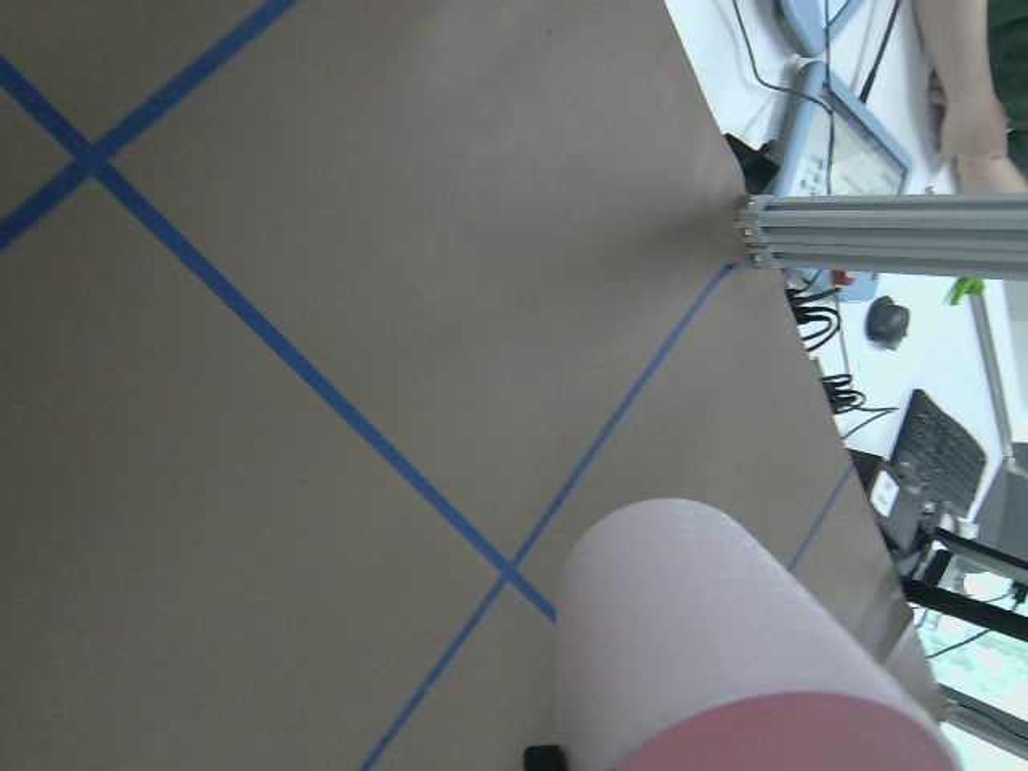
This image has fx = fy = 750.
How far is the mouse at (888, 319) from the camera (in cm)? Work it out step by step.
Real size ≈ 6.0 cm
Edges: (876, 341), (897, 304)
Size in the image = √((897 - 876)² + (341 - 304)²) = 43 px
Depth = focal length · real size / size in the image = 750 · 6.0 / 43 = 104.7 cm
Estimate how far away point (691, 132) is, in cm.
62.9
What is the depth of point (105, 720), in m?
0.404
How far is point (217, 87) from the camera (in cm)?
38.6
